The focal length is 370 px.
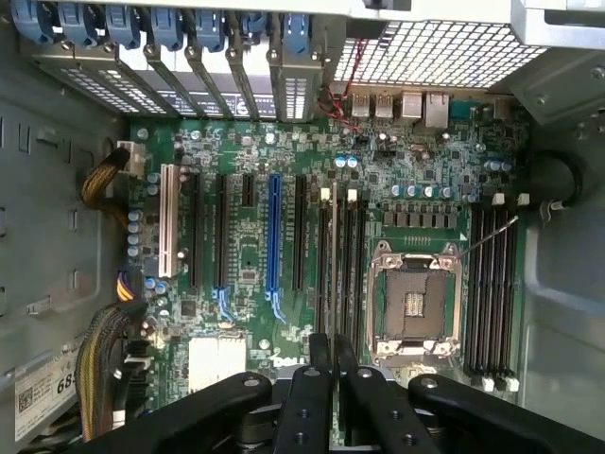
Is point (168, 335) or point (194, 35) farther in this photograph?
point (168, 335)

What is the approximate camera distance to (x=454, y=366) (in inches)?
11.94

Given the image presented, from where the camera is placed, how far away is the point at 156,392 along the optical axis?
0.298 meters

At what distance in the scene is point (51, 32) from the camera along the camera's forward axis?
0.175 metres

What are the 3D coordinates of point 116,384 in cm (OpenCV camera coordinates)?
(-13.3, 11.0, 26.5)

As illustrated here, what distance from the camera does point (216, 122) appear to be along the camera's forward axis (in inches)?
11.56

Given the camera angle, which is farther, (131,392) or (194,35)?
(131,392)

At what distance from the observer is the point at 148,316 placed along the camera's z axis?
29.6cm

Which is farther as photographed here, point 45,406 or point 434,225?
point 434,225

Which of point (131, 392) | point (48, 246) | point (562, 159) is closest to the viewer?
point (48, 246)

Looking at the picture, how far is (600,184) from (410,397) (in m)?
0.224

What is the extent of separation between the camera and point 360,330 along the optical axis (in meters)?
0.300

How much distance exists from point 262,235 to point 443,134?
16.3 centimetres

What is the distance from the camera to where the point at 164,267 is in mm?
281

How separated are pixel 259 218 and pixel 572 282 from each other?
231mm

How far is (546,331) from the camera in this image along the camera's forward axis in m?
0.280

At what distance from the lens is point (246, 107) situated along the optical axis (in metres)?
0.260

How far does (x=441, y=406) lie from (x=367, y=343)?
0.701 feet

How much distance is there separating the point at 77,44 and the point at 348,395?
198 millimetres

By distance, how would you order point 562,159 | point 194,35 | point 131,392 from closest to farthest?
1. point 194,35
2. point 562,159
3. point 131,392

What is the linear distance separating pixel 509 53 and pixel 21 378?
1.035 ft

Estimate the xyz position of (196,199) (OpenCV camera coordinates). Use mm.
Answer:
(-81, -25, 286)

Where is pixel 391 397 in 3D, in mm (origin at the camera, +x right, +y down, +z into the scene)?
(22, 41, 92)
